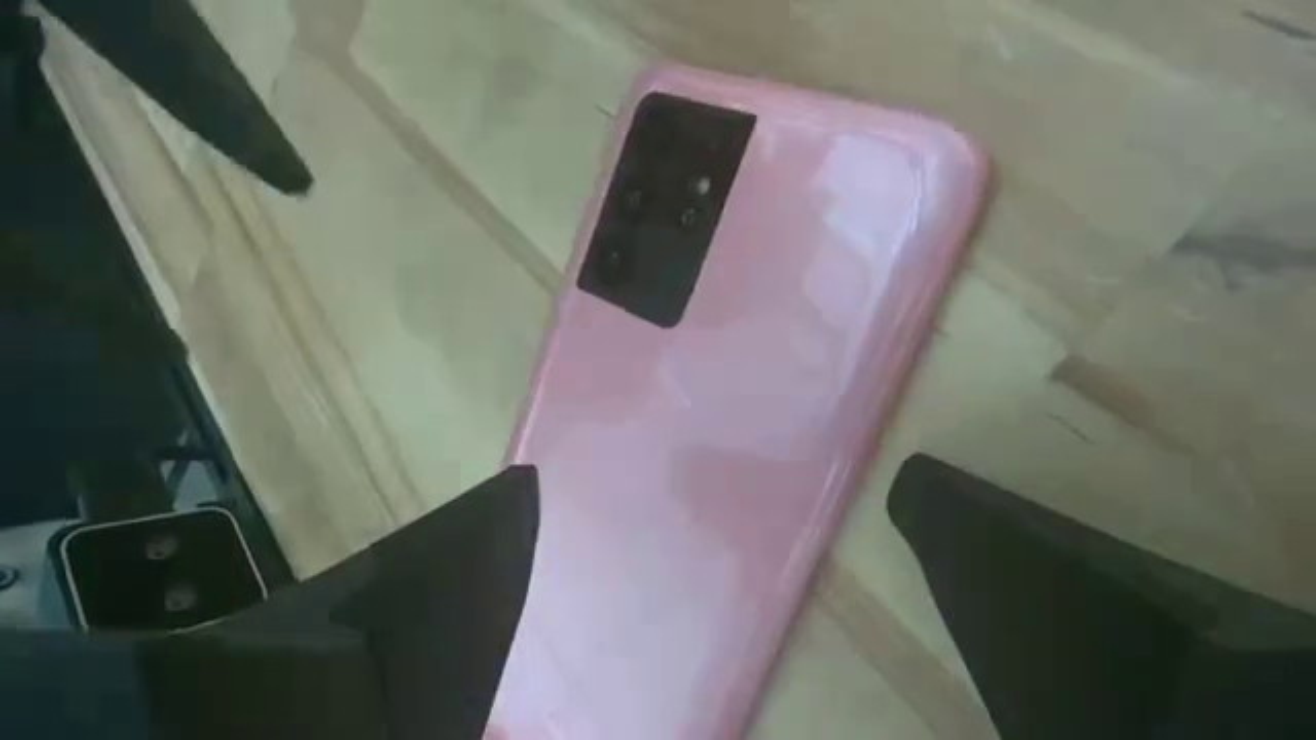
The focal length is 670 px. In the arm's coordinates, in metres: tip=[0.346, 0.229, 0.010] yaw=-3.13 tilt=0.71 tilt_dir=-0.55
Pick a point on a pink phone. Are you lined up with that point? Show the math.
Pink phone: at (784, 212)
Where the gripper would land if lowered straight down: (741, 482)
Offset right in the image ≈ 0.008 m
Offset up in the image ≈ 0.045 m
Image right, in the arm's axes = (cos(yaw), sin(yaw)) = (cos(-3.13), sin(-3.13)) = (-1.000, -0.012)
Image up, in the arm's axes = (-sin(yaw), cos(yaw)) = (0.012, -1.000)
Move = offset right × image right + offset up × image up = 0.008 × (-1.000, -0.012) + 0.045 × (0.012, -1.000) = (-0.007, -0.045) m
Goal = tip + move = (0.346, 0.229) + (-0.007, -0.045) = (0.339, 0.184) m
Length of the move = √((-0.007)² + (-0.045)²) = 0.046 m
Lined up (within 0.02 m)? 0.046 ≥ 0.02, so no
